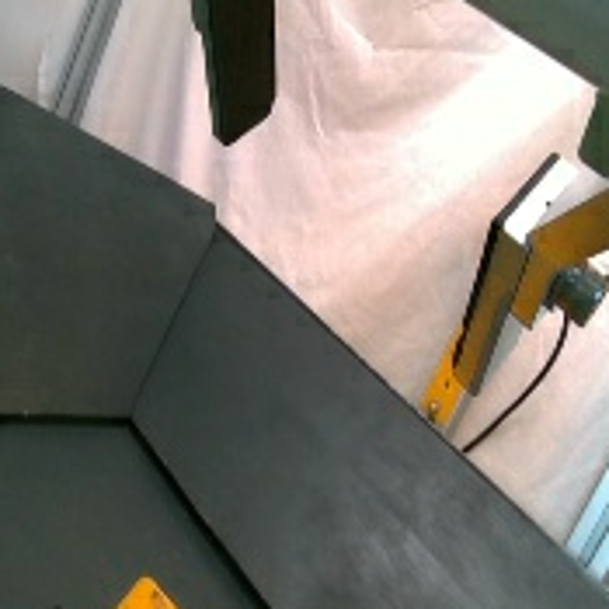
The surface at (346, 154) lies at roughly 74.1 centimeters from the camera.
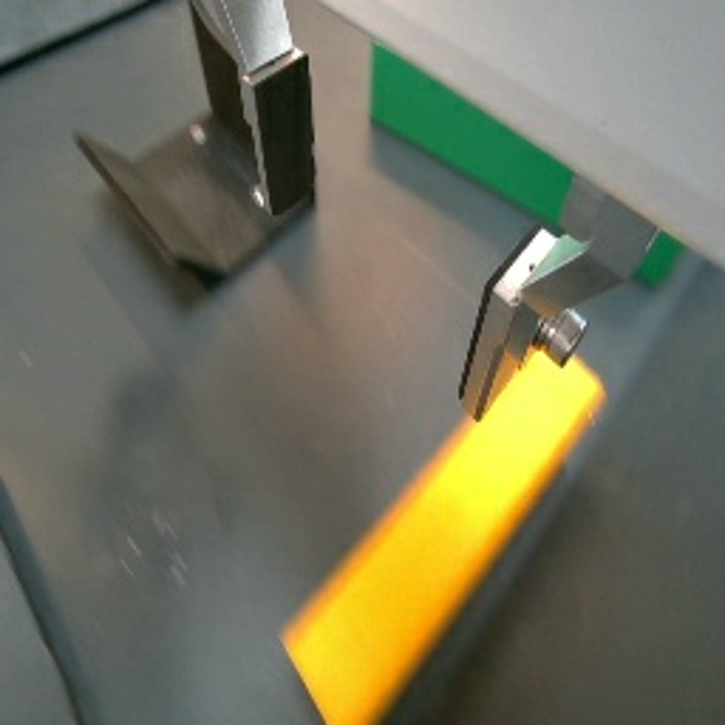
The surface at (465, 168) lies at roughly 32.5 centimeters from the camera.
